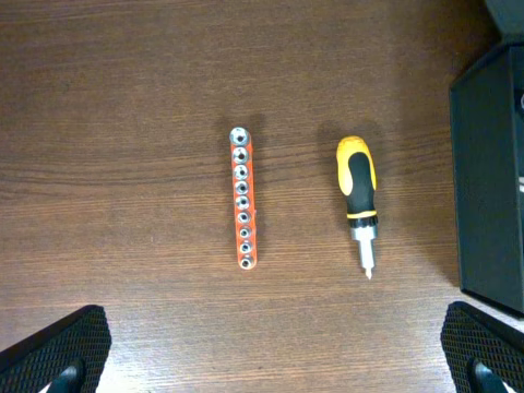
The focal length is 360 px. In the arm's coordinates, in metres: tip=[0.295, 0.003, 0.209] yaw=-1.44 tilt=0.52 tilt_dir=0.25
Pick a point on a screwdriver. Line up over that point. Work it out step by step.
Screwdriver: at (356, 164)
Going straight down, the gripper lands at: (292, 252)
Gap right in the image: about 0.051 m
Gap up in the image: about 0.073 m
Image right, in the arm's axes = (cos(yaw), sin(yaw)) = (cos(-1.44), sin(-1.44)) = (0.130, -0.991)
Image up, in the arm's axes = (-sin(yaw), cos(yaw)) = (0.991, 0.130)
Move = gap right * image right + gap up * image up = 0.051 * (0.130, -0.991) + 0.073 * (0.991, 0.130) = (0.079, -0.041) m
New position = tip + move = (0.295, 0.003) + (0.079, -0.041) = (0.374, -0.038) m
Distance to move = sqrt(0.079^2 + (-0.041)^2) = 0.089 m
Lined up already (within 0.02 m)? 0.089 >= 0.02, so no
